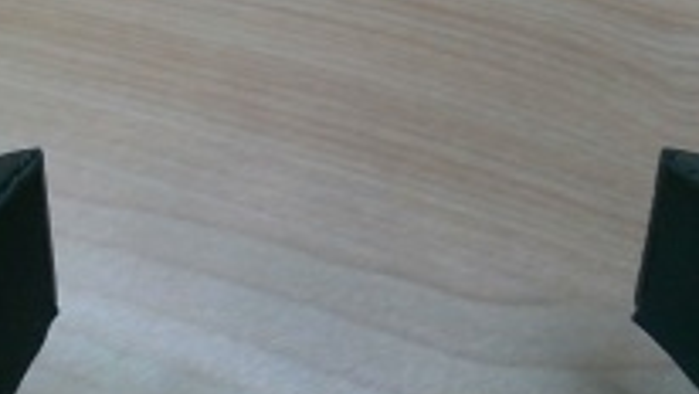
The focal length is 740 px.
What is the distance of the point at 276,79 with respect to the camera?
0.487ft

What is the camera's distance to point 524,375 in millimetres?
119

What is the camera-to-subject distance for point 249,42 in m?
0.15

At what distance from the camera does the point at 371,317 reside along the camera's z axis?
124 mm

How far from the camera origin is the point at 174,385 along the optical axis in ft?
0.39

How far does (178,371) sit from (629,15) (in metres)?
0.11

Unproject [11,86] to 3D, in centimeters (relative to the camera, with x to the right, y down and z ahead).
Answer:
(-7.3, -2.4, 15.2)

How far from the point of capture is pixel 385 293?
0.13m

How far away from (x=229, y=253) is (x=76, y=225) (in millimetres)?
30

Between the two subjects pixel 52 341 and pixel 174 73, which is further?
pixel 174 73

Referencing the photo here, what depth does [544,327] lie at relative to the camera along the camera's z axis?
12.2 cm

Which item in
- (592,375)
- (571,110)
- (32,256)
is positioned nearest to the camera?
(32,256)

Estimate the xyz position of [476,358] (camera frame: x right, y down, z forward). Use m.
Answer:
(0.020, 0.025, 0.120)

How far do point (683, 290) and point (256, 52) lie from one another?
0.09m

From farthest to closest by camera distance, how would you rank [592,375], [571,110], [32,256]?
1. [571,110]
2. [592,375]
3. [32,256]

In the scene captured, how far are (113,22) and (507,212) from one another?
9.4cm

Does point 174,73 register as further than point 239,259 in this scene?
Yes

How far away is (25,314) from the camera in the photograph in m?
0.09

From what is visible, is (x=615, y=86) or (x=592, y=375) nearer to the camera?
(x=592, y=375)

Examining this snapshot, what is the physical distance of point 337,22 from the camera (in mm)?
155

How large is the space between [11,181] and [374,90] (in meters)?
0.08

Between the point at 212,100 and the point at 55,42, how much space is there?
0.136ft

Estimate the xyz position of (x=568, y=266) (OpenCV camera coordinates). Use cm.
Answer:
(3.6, 1.1, 12.7)
